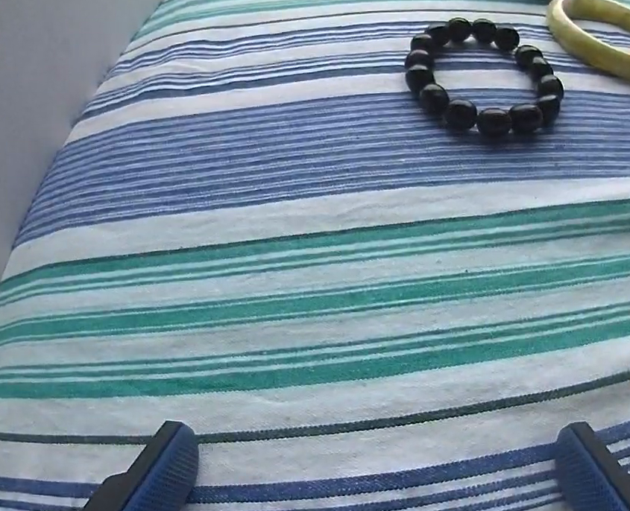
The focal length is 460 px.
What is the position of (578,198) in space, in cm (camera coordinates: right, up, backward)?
(9.1, 2.2, -14.1)

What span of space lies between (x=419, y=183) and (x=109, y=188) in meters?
0.118

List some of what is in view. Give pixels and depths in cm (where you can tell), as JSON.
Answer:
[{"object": "black bead bracelet", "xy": [486, 77]}, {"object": "pale green jade bangle", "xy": [613, 39]}, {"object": "striped tablecloth", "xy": [378, 270], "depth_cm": 13.6}]

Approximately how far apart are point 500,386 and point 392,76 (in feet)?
0.447

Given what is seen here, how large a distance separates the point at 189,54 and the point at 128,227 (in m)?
0.110

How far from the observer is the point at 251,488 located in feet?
0.350

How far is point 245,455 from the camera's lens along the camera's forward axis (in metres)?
0.111

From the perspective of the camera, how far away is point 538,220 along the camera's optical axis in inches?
5.42

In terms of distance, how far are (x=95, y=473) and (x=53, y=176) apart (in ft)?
0.429

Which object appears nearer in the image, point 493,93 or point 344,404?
point 344,404

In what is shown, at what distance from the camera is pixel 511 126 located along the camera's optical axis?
0.158 m

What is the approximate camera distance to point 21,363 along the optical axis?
0.134 m

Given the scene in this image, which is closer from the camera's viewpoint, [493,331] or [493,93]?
[493,331]

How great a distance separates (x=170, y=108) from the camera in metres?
0.191

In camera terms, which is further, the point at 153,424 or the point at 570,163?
the point at 570,163

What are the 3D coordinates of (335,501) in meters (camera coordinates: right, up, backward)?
(0.004, -0.061, -0.102)

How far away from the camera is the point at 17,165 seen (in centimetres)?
16.4

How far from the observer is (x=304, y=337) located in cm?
12.7
